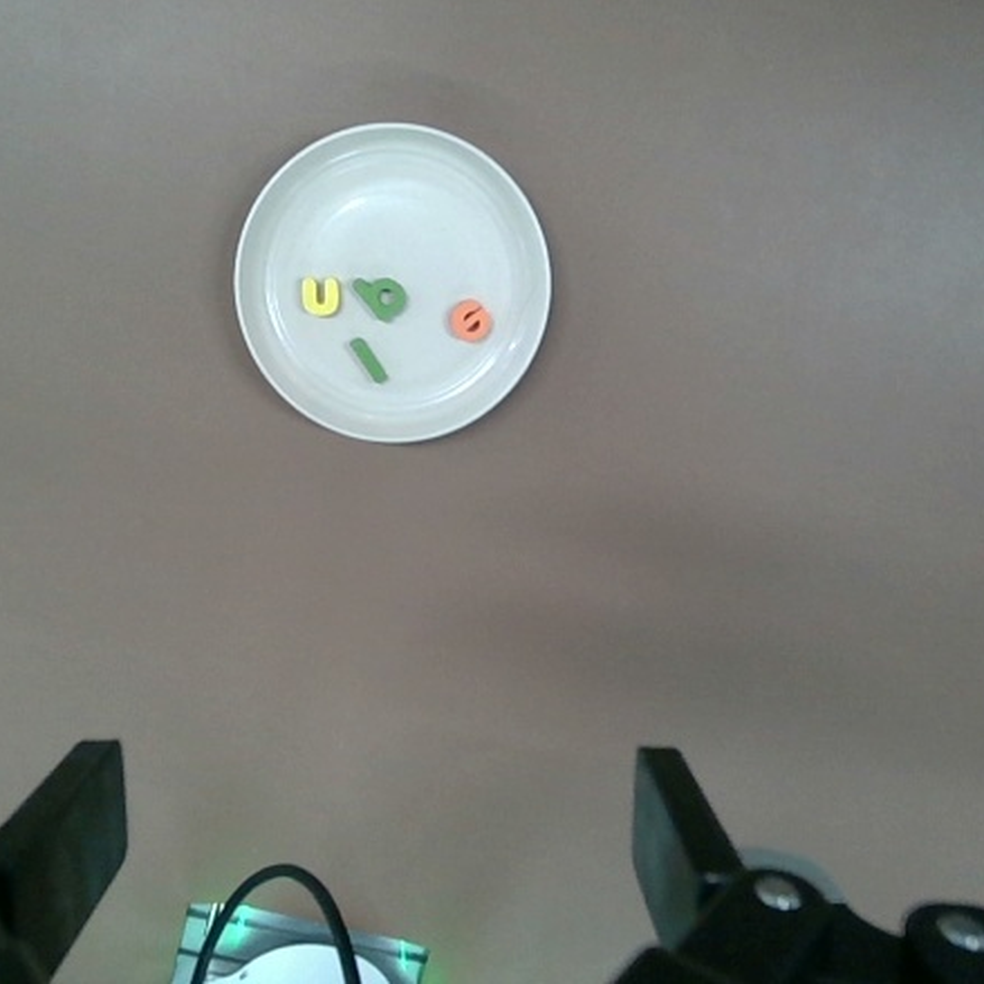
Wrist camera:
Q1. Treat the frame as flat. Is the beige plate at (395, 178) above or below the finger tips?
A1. Above

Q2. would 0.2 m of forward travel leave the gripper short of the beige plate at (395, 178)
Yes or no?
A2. Yes

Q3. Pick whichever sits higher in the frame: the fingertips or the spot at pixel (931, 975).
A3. The fingertips

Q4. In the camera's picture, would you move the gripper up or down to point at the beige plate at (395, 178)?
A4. up

